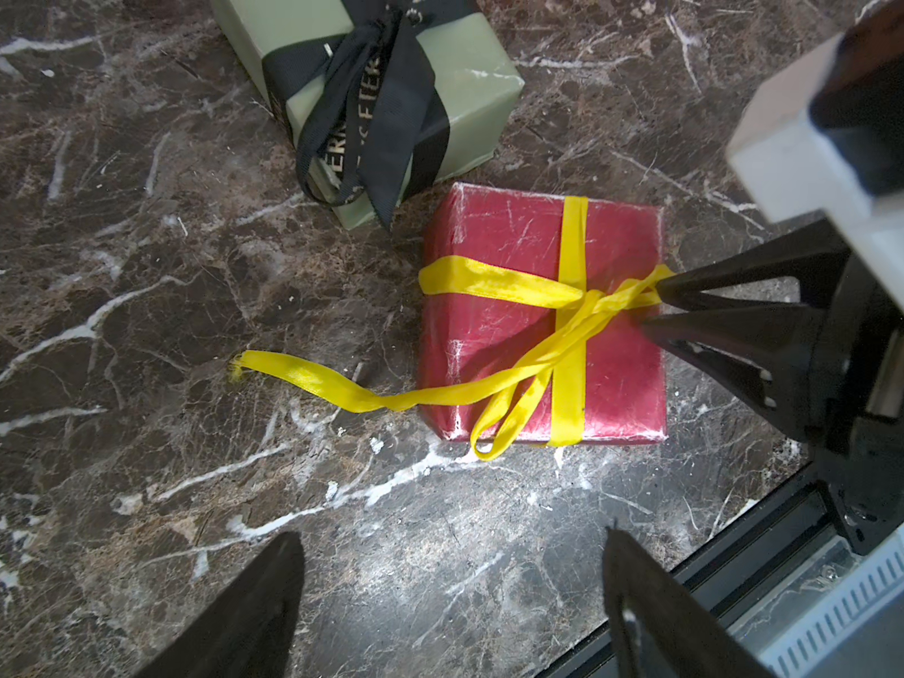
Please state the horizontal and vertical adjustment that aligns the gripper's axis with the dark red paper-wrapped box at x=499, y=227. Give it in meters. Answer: 0.026 meters to the right; 0.045 meters up
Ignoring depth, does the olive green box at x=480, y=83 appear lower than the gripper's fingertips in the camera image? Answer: no
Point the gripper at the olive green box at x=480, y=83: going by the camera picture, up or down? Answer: up
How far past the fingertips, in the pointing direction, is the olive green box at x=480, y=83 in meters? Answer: approximately 0.193 meters
